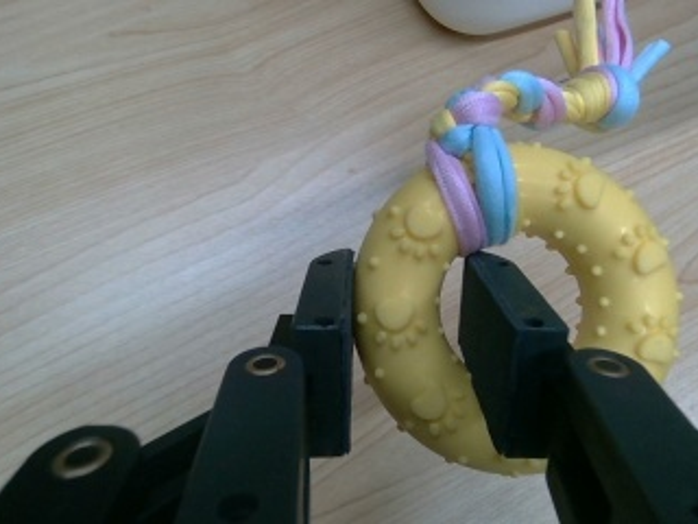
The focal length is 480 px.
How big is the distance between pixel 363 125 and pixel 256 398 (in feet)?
0.576

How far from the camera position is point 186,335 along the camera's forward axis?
0.185 metres

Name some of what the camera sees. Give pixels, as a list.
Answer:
- braided pastel rope (494,186)

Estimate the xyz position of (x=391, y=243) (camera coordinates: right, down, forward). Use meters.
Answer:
(0.008, -0.003, 0.084)

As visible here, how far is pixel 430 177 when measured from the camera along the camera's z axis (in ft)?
0.279

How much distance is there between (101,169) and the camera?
0.671 ft

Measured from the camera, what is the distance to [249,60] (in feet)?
0.740

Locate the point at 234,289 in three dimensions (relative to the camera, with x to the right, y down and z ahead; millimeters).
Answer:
(-46, 11, 191)

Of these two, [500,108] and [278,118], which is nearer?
[500,108]

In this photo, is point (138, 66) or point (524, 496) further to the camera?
point (138, 66)

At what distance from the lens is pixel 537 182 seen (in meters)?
0.082

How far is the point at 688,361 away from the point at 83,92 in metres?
0.286

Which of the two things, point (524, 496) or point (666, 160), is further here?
point (666, 160)

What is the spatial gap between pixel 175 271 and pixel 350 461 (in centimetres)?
10.0

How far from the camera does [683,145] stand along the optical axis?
0.726 feet

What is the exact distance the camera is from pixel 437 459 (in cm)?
17.3

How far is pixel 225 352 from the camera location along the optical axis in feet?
0.601

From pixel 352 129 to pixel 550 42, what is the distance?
4.54 inches
